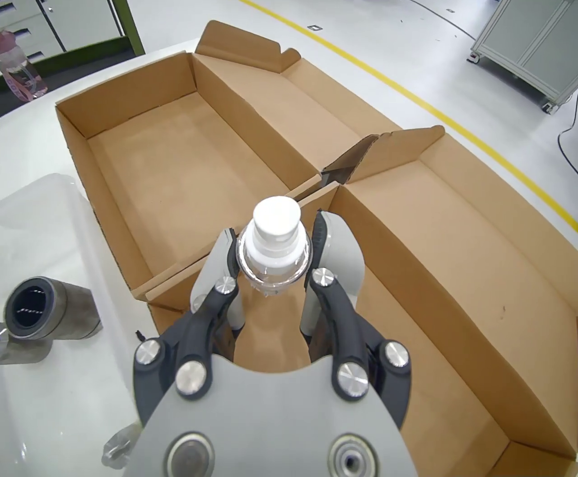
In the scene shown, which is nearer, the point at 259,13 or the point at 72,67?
the point at 72,67

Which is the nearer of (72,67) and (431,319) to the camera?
(431,319)

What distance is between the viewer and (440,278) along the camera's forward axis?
184mm

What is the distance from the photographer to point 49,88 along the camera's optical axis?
27.42 inches

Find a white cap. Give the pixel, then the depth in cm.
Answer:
(277, 225), 8.6 cm

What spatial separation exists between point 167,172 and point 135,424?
11.47 inches

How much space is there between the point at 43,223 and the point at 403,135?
40.0 cm

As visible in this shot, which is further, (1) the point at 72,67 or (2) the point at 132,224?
(1) the point at 72,67

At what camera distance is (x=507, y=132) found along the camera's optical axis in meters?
1.390

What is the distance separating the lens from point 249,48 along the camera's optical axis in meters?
0.382

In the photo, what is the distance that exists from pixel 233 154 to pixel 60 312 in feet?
0.863

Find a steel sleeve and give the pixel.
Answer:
(50,311)

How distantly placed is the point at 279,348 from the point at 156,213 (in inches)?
8.70

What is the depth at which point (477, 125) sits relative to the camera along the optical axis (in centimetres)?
138.7

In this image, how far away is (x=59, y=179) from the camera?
187mm

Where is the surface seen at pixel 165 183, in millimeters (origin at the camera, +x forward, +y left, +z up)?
(298, 159, 63)

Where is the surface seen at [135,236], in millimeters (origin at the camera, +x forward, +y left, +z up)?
(264, 178, -9)

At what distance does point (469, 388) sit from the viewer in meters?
0.201

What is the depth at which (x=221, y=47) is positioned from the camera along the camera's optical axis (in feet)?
1.156
